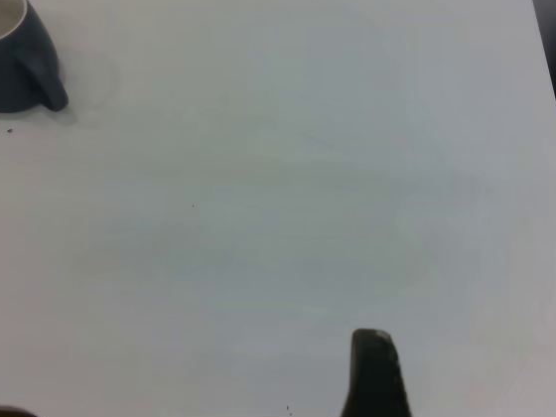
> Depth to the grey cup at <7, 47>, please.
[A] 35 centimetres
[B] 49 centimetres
[B]
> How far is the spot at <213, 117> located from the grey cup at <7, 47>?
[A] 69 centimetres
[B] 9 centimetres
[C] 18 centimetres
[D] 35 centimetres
[C]
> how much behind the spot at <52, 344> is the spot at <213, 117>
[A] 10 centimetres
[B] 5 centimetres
[A]
